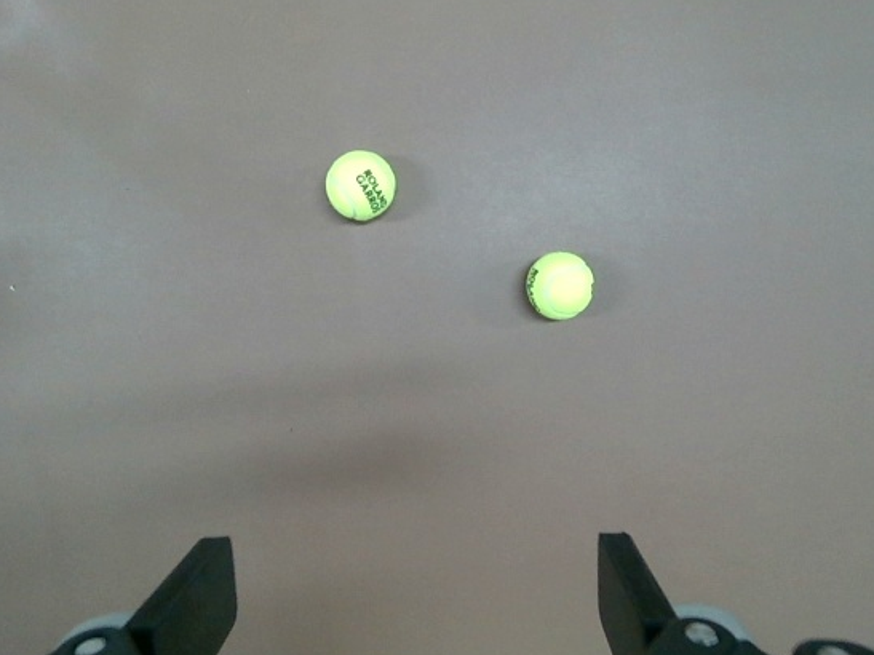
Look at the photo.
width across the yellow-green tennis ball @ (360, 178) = 0.067 meters
